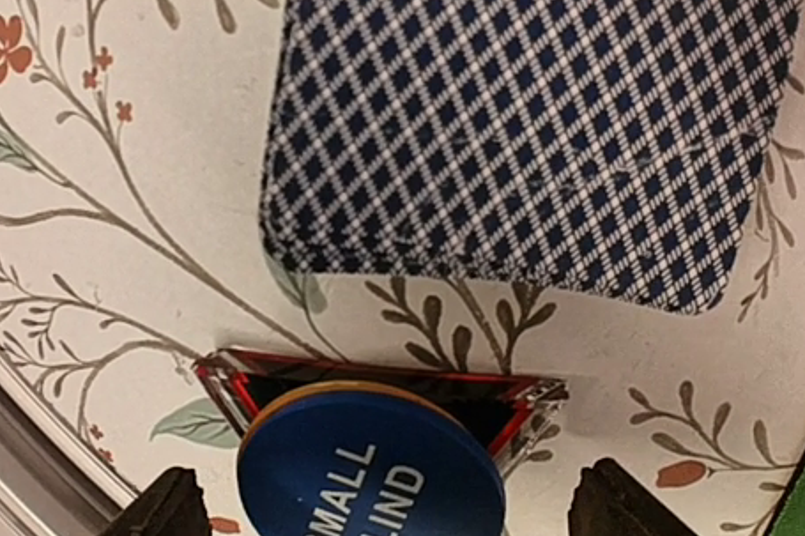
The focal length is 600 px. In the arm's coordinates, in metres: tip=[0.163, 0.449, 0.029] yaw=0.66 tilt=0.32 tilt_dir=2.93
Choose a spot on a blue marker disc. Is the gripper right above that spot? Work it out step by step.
Blue marker disc: pixel (368, 489)
Where the gripper would land: (389, 498)
Gap right in the picture ≈ -0.003 m
Gap up in the picture ≈ 0.003 m
Picture right, in the arm's axes = (cos(yaw), sin(yaw)) = (cos(0.66), sin(0.66)) = (0.790, 0.613)
Picture up, in the arm's axes = (-sin(yaw), cos(yaw)) = (-0.613, 0.790)
Move = gap right · picture right + gap up · picture up = -0.003 · (0.790, 0.613) + 0.003 · (-0.613, 0.790) = (-0.004, 0.001) m
Target = tip + move = (0.163, 0.449) + (-0.004, 0.001) = (0.159, 0.450) m
Length of the move = √((-0.004)² + 0.001²) = 0.004 m
Lined up (within 0.02 m)? 0.004 < 0.02, so yes
